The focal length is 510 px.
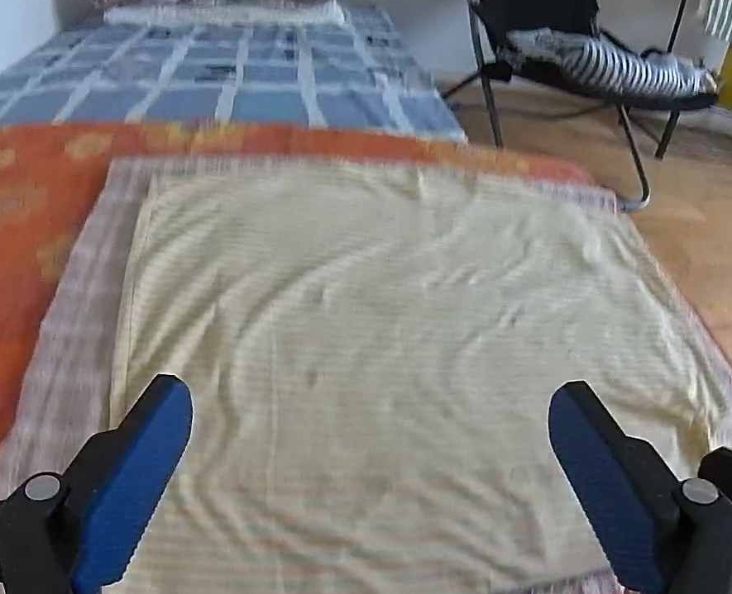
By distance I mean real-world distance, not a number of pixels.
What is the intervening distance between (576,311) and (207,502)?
37.1 cm

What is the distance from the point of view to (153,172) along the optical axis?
1.728 feet

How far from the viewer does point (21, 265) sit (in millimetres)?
419

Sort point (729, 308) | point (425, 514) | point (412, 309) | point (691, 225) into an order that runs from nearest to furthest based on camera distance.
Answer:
point (425, 514), point (412, 309), point (729, 308), point (691, 225)

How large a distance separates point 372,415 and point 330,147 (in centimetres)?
42.0

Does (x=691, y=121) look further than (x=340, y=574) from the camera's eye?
Yes

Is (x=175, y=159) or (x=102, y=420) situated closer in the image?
(x=102, y=420)

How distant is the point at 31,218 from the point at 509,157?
66.7cm

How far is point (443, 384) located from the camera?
386 mm

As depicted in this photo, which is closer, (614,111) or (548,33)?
(548,33)

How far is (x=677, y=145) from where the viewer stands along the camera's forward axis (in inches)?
71.15

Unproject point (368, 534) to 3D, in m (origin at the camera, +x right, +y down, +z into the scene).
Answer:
(0.002, 0.147, 0.291)

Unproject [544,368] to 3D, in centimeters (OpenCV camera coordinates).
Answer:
(15.0, 6.3, 41.1)

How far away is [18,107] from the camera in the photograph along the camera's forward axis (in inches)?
28.45

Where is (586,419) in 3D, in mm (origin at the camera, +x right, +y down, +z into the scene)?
(46, 26, 98)

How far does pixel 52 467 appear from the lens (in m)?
0.28

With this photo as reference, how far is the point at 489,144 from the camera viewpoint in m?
1.49

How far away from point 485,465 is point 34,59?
124.3cm

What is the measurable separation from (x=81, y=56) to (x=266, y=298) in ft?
3.07

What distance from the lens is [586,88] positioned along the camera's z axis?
39.33 inches

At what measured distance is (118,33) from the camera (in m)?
1.08

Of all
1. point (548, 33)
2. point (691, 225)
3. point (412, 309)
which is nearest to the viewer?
point (412, 309)

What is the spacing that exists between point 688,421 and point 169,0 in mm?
1423
